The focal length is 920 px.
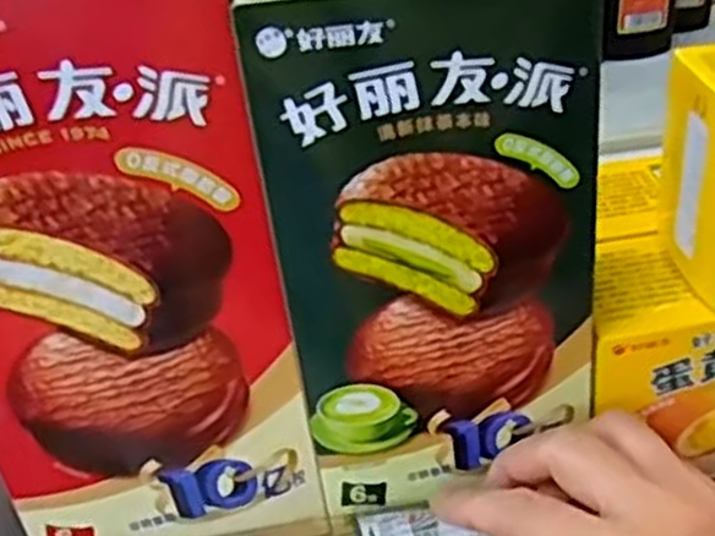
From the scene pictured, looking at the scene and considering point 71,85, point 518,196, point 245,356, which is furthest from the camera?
point 245,356

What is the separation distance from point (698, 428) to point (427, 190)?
17.4 cm

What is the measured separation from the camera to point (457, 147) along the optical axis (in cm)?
29.6

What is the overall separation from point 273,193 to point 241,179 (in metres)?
0.012

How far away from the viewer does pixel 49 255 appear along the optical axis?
30.7cm

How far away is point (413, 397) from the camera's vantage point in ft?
1.163

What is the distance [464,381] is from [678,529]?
9.2 centimetres

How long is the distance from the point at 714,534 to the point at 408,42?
195 mm

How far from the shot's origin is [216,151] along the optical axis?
0.294 meters

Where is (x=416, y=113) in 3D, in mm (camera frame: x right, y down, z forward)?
(19, -49, 288)

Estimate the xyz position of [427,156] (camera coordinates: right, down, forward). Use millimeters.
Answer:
(23, -36, 297)

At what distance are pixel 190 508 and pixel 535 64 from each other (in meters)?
0.219

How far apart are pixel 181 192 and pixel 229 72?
0.043 m

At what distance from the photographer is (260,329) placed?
0.334 metres

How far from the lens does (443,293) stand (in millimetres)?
326

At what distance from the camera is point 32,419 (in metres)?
0.342

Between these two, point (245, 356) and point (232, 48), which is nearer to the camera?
point (232, 48)

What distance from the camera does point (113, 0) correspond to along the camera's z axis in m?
0.266

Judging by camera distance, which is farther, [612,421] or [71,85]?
[612,421]

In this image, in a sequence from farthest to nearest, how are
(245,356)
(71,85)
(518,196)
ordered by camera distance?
(245,356), (518,196), (71,85)

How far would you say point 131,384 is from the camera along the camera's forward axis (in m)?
0.338

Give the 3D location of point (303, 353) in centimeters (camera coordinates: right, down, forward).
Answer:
(-2.0, 3.1, 34.2)

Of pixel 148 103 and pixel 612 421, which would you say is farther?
pixel 612 421
